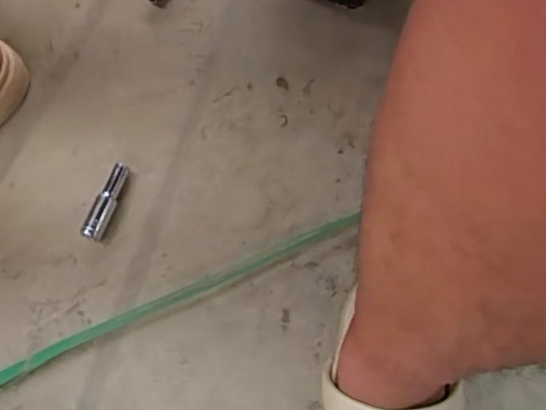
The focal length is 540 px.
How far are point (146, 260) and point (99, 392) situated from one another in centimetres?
12.3

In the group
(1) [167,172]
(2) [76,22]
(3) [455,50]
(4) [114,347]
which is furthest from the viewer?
(2) [76,22]

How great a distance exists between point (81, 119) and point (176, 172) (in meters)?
0.122

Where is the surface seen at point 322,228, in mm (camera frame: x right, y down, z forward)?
(47, 23, 521)

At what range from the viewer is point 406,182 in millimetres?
168

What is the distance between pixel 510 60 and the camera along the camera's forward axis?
3.86 inches

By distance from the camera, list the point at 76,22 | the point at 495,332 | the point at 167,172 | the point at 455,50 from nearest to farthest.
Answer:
the point at 455,50, the point at 495,332, the point at 167,172, the point at 76,22

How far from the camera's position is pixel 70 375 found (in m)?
0.482

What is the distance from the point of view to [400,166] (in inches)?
6.52

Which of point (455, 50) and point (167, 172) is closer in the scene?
point (455, 50)

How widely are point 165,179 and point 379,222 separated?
0.371 m

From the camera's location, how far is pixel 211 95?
1.874 feet

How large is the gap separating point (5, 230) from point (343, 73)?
0.377 m

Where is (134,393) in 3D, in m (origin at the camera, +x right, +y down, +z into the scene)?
(-0.121, 0.164, 0.474)

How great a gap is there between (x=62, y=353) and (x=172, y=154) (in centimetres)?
21.3

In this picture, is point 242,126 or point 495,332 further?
point 242,126

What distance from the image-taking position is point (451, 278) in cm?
18.1

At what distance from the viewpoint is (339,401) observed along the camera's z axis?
1.280 feet

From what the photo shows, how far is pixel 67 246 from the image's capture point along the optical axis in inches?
20.66

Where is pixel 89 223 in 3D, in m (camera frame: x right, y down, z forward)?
(-0.172, 0.018, 0.510)

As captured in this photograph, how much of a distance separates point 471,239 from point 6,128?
54.4 cm

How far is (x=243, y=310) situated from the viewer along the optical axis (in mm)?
504
